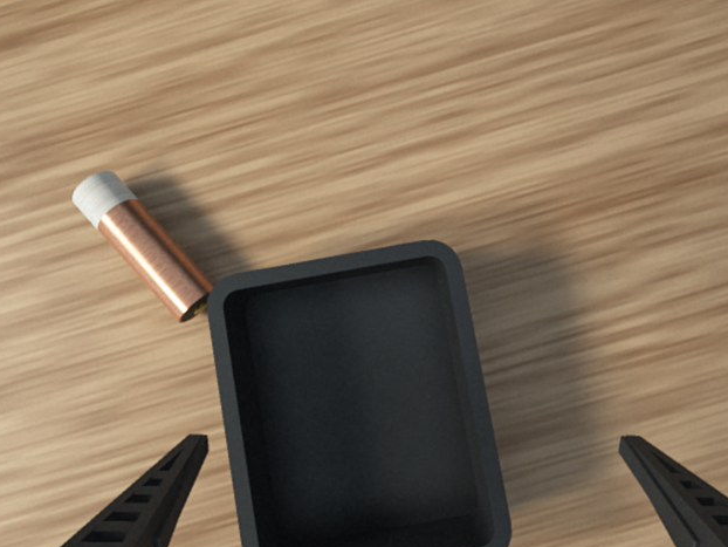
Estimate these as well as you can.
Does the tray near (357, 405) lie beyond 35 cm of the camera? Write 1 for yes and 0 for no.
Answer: 0
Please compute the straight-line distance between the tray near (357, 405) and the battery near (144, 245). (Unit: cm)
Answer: 11.0
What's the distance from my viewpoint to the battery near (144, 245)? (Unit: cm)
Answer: 23.2
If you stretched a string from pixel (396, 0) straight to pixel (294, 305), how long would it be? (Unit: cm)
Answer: 14.6
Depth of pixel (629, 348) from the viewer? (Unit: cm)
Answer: 24.2
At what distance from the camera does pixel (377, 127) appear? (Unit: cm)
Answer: 25.4
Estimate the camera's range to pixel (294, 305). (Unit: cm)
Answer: 24.5
